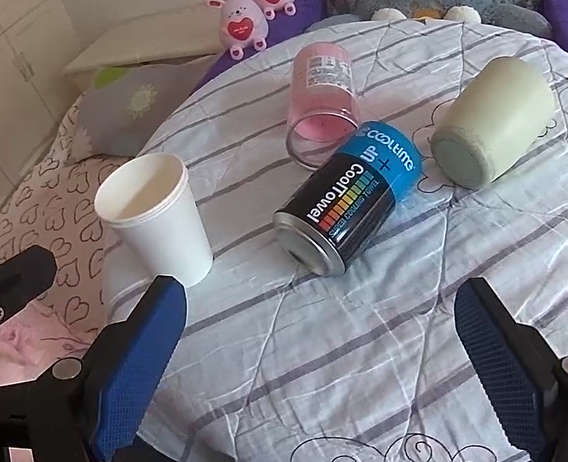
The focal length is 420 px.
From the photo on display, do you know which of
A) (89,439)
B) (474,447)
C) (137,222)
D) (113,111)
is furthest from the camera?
(113,111)

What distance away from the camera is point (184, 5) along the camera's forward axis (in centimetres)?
157.6

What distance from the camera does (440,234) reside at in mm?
308

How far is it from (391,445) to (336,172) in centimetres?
18.7

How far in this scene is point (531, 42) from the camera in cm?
42.9

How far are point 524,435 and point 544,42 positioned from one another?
21.34 inches

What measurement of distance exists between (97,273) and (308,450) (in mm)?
910

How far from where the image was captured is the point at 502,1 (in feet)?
2.850

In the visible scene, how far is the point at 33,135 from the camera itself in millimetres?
1799

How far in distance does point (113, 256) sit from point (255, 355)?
0.619 ft

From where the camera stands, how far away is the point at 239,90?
0.515 m

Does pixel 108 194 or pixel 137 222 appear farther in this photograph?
pixel 108 194

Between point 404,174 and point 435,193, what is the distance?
50 millimetres

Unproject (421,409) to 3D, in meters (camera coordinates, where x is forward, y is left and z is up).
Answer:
(0.231, -0.080, -0.111)

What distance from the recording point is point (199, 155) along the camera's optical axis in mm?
449

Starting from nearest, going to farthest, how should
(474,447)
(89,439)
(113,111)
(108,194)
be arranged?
1. (89,439)
2. (474,447)
3. (108,194)
4. (113,111)

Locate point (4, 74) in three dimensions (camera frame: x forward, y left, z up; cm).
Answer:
(157.3, 134.1, 67.3)

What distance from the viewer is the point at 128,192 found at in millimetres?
314

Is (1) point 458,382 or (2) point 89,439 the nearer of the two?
(2) point 89,439

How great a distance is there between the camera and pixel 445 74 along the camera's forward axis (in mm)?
433

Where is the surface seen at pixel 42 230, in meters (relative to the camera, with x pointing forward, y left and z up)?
(1.183, 0.764, -0.021)

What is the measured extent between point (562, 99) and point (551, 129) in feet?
0.182

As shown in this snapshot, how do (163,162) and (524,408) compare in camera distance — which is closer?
(524,408)
